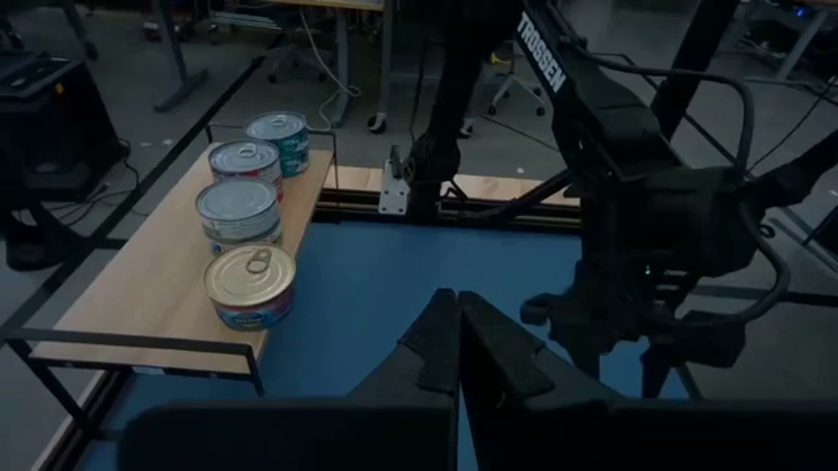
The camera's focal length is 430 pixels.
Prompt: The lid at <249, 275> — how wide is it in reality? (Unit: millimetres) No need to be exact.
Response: 85 millimetres

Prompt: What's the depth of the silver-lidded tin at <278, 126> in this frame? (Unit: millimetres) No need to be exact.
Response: 596 millimetres

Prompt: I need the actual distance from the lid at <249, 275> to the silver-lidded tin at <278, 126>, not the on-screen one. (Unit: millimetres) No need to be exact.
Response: 270 millimetres

